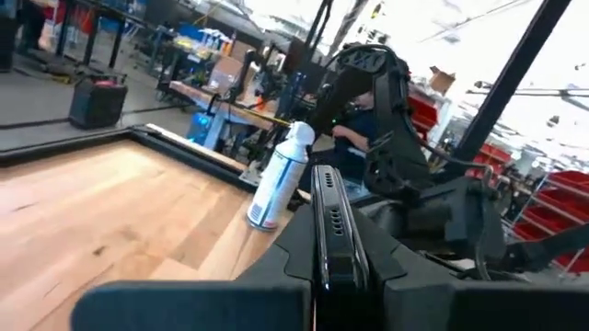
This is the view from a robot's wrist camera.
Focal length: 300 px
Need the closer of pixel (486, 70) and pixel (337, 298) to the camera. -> Pixel (337, 298) is the nearer one.
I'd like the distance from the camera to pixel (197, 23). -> Depth: 4.70 meters.
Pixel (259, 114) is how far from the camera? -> Around 2.38 meters.
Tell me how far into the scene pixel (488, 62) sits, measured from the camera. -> Roughly 4.26 meters from the viewpoint.
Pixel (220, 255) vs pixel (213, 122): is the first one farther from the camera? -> No
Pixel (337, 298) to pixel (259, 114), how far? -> That's roughly 2.38 meters.
